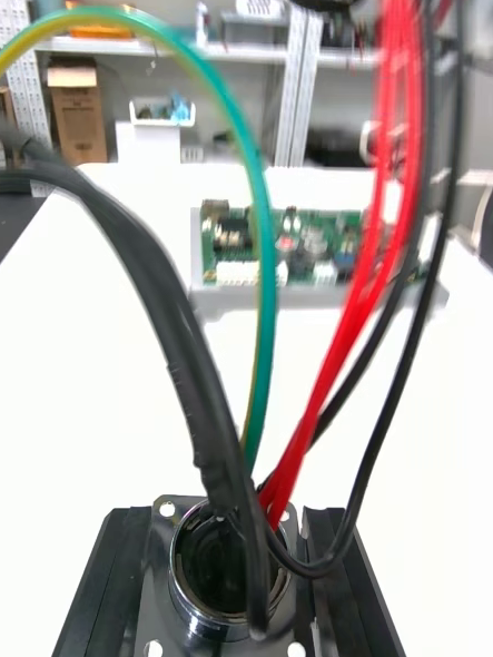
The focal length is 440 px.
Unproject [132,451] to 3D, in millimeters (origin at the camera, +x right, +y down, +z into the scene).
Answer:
(-91, 98, 347)

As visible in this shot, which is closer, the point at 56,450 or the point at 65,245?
the point at 56,450

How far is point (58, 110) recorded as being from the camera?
2.178 metres

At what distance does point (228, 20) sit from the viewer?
2132 mm

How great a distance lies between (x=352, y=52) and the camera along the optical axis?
222.7 cm

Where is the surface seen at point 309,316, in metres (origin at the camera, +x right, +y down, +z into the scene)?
(0.046, -0.009, 0.320)

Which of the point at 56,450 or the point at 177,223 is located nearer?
the point at 56,450

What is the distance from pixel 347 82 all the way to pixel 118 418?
2737 mm

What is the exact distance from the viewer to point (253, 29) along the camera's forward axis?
7.080ft

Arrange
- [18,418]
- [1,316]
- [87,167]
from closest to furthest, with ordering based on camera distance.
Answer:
[18,418] < [1,316] < [87,167]

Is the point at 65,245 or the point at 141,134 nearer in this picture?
the point at 65,245

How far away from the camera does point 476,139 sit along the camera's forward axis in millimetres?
1353

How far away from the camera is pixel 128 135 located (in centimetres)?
230.5

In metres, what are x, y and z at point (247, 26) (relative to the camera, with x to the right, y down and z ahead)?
(0.006, -1.514, 2.148)

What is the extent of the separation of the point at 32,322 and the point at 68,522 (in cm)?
25.7

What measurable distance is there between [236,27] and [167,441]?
240.4 cm

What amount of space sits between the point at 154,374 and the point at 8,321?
0.189 meters

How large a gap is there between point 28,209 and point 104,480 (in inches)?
91.34

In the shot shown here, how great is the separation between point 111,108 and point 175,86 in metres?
0.383

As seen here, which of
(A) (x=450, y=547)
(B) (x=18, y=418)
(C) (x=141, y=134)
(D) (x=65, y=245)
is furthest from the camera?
(C) (x=141, y=134)

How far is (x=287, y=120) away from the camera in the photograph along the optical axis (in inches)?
93.05

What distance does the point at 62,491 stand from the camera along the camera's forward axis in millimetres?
311

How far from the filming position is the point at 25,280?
552mm
